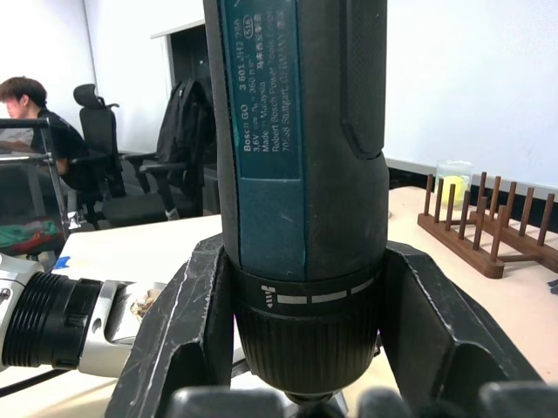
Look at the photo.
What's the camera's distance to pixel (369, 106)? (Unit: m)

0.065 m, roughly.

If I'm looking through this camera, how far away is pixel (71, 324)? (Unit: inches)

8.1 in from the camera.

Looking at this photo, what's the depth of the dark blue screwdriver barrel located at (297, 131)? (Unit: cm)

That's 6.2 cm.

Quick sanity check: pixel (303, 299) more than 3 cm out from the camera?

yes

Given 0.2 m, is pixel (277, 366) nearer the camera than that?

yes

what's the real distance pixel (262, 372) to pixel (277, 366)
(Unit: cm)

Close to 0.7 cm.

